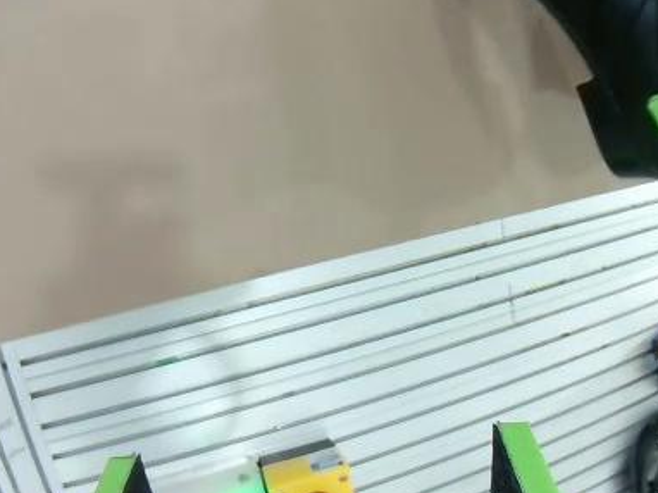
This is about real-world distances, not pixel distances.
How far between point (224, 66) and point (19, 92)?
130 millimetres

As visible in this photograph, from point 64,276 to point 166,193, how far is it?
82 mm

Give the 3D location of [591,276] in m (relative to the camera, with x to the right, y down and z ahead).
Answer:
(0.291, 0.031, 0.653)

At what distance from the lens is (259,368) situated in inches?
21.81

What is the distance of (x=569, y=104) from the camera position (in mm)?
461

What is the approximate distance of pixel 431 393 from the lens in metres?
0.609

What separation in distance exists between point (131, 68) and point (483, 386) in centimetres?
46.2

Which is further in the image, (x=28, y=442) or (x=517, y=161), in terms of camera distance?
(x=28, y=442)

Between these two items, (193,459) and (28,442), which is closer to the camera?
(28,442)

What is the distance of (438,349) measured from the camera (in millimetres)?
605

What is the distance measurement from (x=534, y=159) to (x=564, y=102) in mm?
54

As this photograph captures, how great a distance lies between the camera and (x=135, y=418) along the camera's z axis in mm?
525

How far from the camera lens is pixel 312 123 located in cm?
40.3

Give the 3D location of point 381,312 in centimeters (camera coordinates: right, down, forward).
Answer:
(4.9, 6.2, 58.3)

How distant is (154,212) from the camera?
379 mm

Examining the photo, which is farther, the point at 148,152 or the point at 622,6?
the point at 148,152

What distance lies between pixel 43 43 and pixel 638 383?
71.9cm

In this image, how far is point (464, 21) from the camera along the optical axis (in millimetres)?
427

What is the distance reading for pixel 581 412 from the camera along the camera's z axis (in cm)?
67.4

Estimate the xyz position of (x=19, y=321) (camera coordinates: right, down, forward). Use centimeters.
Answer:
(-19.4, 4.6, 35.9)

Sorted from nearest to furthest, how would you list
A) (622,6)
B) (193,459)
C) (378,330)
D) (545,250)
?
(622,6)
(193,459)
(378,330)
(545,250)

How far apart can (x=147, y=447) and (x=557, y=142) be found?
43.5cm

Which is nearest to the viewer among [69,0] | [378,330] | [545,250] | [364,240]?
[69,0]
